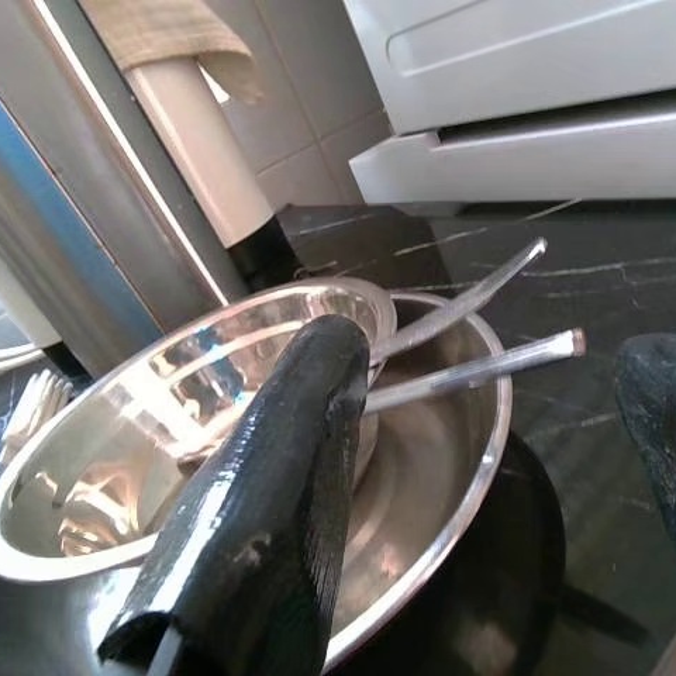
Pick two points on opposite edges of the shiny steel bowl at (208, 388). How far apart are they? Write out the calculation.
Actual size ≈ 14.8 cm
Opposite edges: (0, 573), (332, 279)
Size in the image = √((332 - 0)² + (573 - 279)²) = 443 px
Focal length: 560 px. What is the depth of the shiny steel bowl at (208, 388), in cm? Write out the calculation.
Depth = focal length × actual size / size in the image = 560 × 14.8 / 443 = 18.7 cm
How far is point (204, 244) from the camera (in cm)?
34.5
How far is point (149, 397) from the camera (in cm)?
23.6
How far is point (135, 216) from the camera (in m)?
0.319
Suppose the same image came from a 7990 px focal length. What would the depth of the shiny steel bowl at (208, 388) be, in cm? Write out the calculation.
Depth = focal length × actual size / size in the image = 7990 × 14.8 / 443 = 266.9 cm
